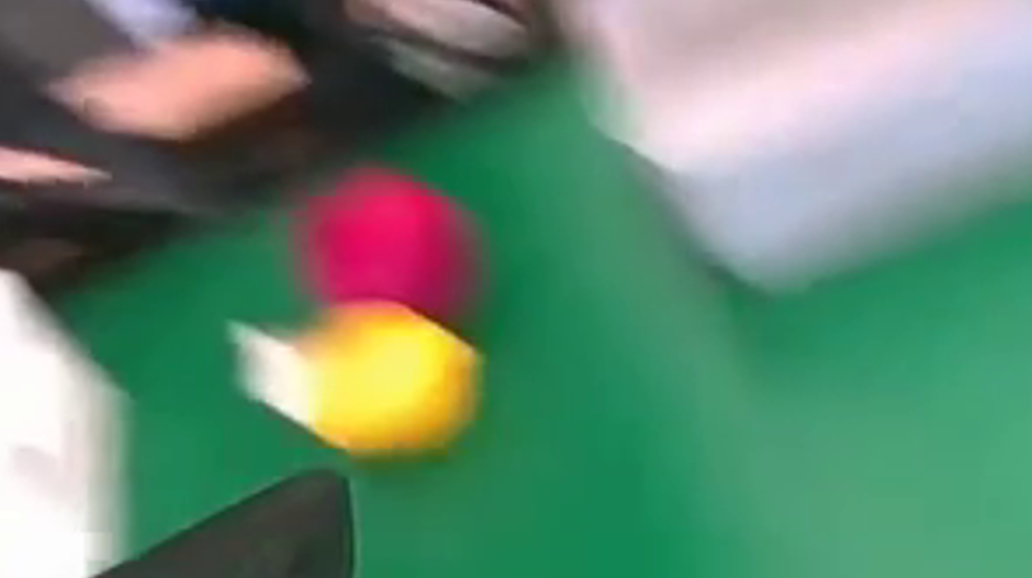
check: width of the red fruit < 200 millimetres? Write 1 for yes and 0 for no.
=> 1
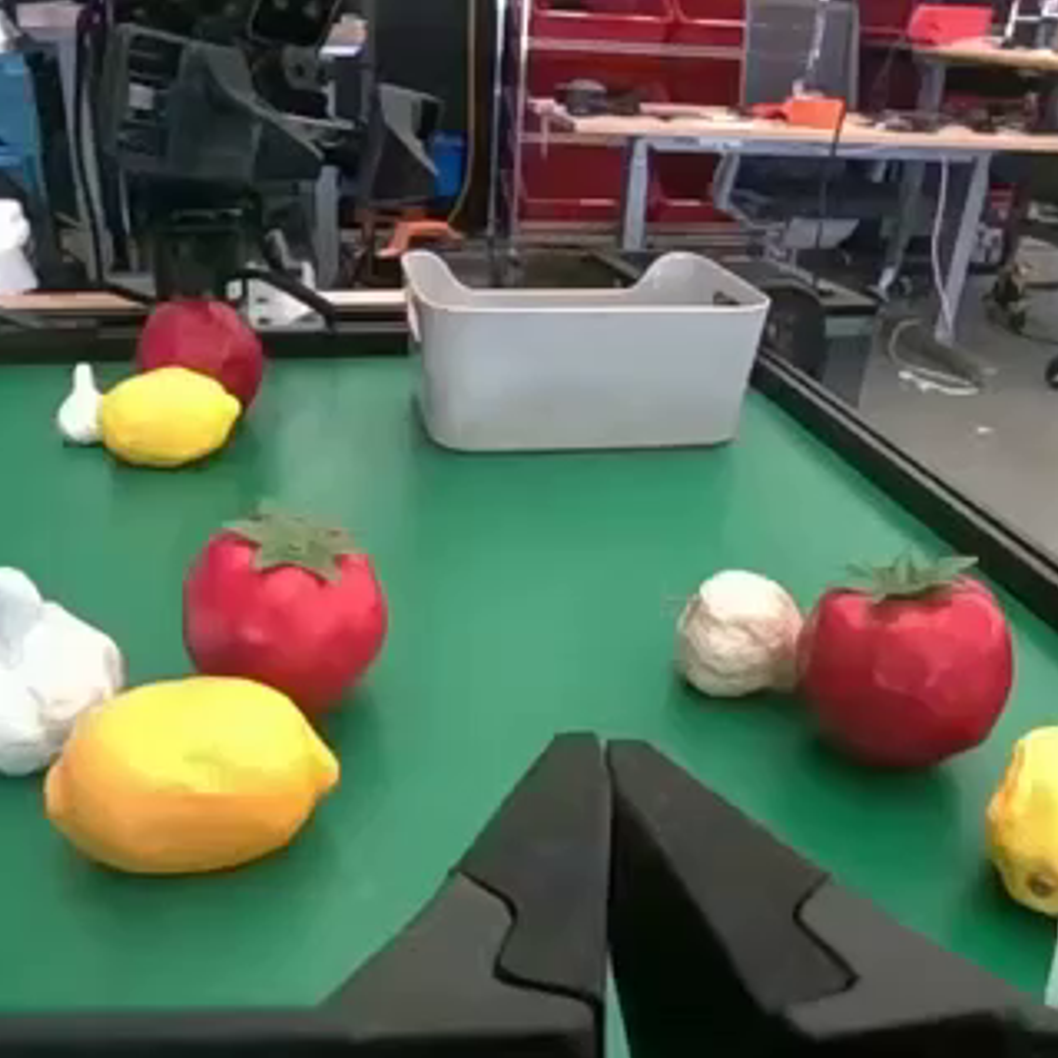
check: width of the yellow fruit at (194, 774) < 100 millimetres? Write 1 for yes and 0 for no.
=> 1
